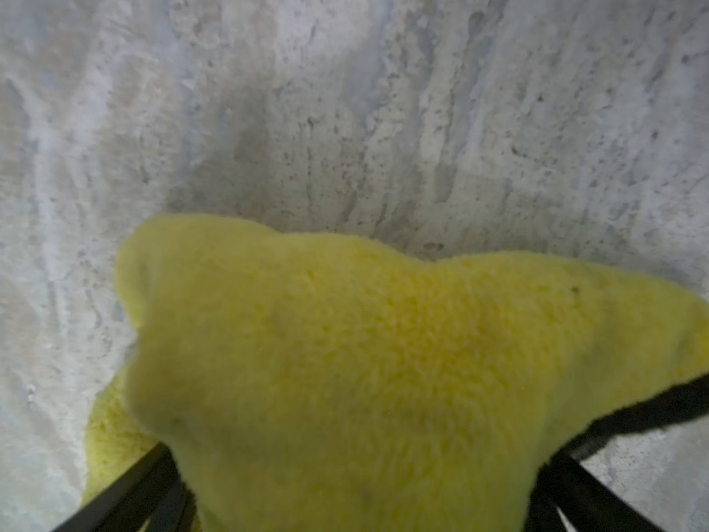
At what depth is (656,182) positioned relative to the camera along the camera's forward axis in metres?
0.089

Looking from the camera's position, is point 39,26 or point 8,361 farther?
point 8,361

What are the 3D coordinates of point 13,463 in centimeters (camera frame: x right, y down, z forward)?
(-11.7, 6.3, 10.2)

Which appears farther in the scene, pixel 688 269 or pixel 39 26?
pixel 688 269

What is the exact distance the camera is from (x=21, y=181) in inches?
3.16

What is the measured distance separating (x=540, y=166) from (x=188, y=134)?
0.098 meters

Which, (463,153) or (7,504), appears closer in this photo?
(463,153)

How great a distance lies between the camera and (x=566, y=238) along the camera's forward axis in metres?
0.092

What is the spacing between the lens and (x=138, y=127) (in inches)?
3.09

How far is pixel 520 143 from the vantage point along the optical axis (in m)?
0.084

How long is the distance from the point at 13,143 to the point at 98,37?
0.116ft

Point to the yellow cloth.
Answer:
[379, 358]

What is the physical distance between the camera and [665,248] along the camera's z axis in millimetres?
94

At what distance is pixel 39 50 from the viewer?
0.240 feet

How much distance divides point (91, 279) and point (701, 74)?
0.596 ft

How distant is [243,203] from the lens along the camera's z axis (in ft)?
0.277

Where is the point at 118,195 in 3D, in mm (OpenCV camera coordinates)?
(-66, -18, 82)

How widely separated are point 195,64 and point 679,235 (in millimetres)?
148
